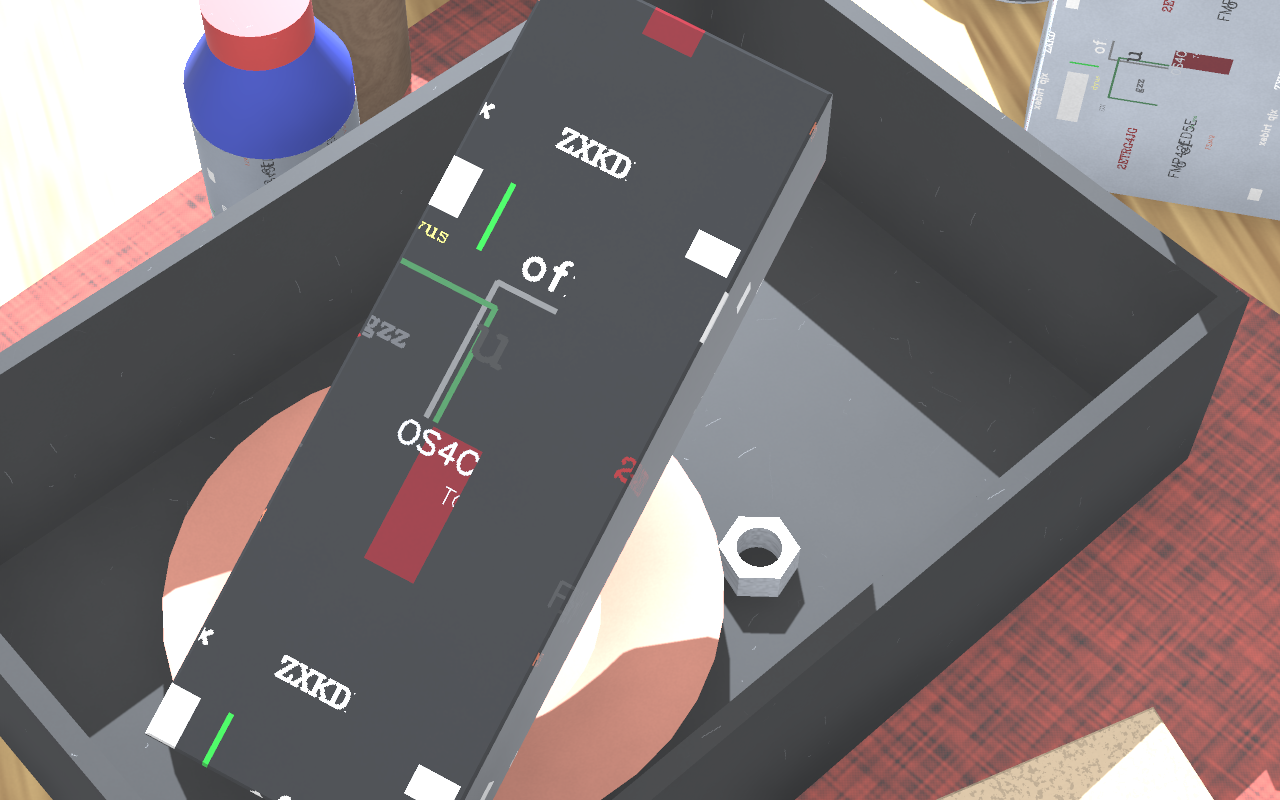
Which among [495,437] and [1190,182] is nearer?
[495,437]

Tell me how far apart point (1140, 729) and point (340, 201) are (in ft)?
0.84

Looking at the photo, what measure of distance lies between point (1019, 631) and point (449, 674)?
0.618ft

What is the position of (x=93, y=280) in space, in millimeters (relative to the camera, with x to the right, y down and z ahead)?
(-164, -36, 673)

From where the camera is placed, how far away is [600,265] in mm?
497

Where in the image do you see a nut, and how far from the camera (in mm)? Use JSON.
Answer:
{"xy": [767, 539], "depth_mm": 615}

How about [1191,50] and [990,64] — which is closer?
[1191,50]

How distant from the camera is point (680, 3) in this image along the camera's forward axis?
0.68 metres

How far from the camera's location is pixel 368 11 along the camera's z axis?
0.68 m

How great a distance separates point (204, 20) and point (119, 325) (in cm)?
8.8

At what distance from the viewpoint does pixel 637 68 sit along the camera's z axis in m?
0.50

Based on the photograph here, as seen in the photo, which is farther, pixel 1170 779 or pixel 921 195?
pixel 921 195

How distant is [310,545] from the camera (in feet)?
1.62

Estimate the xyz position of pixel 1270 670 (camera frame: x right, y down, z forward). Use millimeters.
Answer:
(169, 73, 603)

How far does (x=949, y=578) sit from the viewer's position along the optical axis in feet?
1.81

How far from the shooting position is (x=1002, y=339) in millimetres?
662

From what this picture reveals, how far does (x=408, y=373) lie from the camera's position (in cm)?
49.6

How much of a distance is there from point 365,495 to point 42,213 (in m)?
0.24
